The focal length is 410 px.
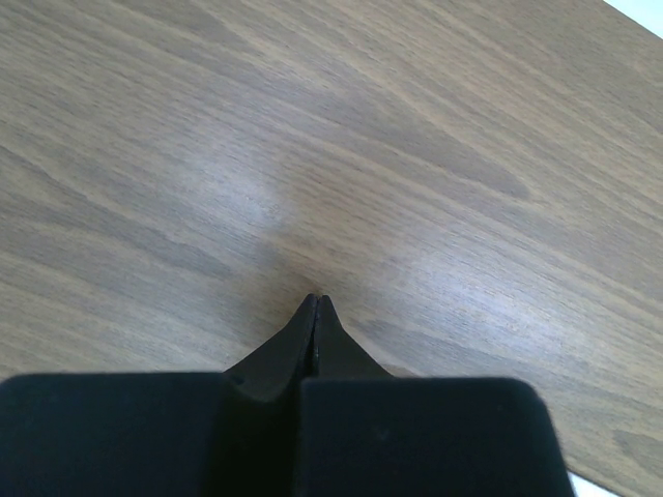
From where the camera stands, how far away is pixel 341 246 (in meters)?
0.150

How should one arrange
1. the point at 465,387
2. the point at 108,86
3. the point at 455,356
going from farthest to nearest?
the point at 455,356, the point at 108,86, the point at 465,387

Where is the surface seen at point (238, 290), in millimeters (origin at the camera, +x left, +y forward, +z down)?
(35, 150, 14)

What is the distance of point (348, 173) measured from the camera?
14.6 cm

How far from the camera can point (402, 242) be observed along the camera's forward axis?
0.496 ft

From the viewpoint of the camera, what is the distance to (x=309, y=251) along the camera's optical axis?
0.491 ft

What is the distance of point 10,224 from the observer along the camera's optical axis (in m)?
0.142

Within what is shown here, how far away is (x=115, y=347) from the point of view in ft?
0.495

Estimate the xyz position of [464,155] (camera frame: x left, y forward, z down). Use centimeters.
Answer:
(-4.8, 14.8, -3.6)

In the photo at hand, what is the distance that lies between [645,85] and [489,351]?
4.51 inches

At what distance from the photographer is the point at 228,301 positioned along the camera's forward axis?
151 mm

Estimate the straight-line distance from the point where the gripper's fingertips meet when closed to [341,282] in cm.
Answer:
1.2

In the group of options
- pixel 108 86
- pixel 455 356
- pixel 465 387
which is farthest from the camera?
pixel 455 356

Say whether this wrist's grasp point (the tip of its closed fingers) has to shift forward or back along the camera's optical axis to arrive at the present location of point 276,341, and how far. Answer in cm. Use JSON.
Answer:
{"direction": "back", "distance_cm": 5.0}

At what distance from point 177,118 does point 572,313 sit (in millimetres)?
166

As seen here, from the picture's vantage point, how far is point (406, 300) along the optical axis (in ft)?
0.507

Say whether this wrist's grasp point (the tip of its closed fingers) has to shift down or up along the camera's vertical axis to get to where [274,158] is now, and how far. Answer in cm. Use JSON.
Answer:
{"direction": "up", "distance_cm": 5.2}

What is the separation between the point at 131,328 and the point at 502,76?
6.47 inches

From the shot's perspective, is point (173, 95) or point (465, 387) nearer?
point (465, 387)

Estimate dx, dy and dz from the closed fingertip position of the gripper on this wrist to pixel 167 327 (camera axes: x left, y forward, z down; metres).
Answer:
(0.056, 0.002, 0.009)

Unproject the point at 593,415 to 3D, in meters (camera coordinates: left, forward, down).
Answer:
(-0.108, 0.167, 0.067)

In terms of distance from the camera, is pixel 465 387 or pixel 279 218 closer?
pixel 465 387

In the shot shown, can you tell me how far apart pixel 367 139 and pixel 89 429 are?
0.130 metres

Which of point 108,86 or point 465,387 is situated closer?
point 465,387

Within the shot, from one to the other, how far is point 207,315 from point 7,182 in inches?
3.27

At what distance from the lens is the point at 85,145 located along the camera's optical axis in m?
0.140

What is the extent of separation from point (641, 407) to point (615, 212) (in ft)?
0.274
